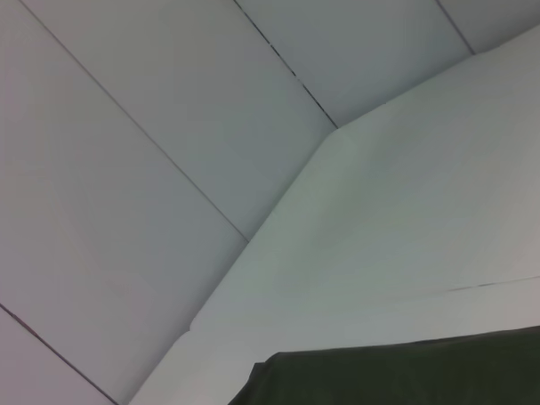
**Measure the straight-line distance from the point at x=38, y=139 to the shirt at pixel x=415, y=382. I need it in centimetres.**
71.8 cm.

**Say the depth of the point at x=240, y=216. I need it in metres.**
1.096 m.

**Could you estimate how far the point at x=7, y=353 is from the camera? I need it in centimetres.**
80.7 cm.

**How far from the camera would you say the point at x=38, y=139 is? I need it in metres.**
0.894 m.

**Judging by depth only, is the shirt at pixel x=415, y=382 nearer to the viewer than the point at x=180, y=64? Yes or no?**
Yes.

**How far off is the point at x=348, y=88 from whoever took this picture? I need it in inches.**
46.1 in.

